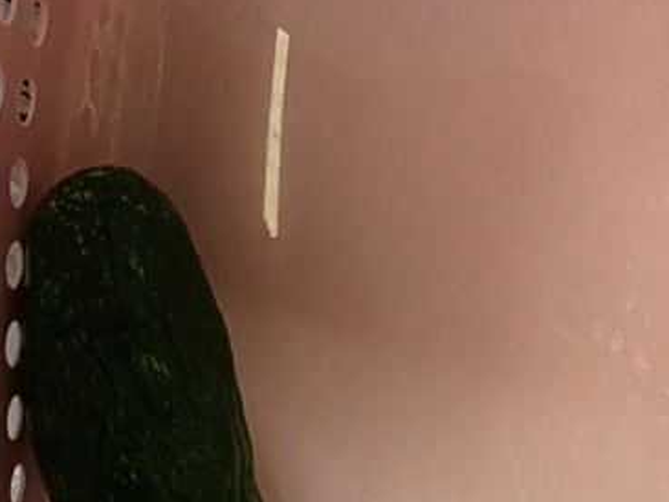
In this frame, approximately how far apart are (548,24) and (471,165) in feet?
0.136

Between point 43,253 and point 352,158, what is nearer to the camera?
point 43,253

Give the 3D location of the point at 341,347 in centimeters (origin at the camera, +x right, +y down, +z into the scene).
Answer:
(0.2, 2.1, 13.6)

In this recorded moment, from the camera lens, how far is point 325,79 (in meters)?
0.129

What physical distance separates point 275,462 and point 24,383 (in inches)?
2.36

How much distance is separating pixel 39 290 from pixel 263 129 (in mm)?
56

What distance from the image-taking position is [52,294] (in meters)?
0.098

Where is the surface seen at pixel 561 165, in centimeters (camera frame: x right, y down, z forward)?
(5.5, -2.1, 14.3)

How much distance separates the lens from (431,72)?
134mm

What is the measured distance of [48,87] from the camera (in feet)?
0.357

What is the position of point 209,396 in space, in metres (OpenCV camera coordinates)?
(-0.022, 0.025, 0.105)

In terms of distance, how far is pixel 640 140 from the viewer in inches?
5.79

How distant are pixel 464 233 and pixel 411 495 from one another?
0.065 metres

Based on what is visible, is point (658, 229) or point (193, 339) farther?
point (658, 229)

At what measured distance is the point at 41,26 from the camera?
101mm

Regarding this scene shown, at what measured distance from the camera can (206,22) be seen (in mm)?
123

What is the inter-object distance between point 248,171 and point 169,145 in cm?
1.7

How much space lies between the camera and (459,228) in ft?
0.456

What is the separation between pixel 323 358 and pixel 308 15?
2.95 inches

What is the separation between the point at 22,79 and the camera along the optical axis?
9.6 centimetres

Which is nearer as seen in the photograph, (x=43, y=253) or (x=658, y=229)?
(x=43, y=253)
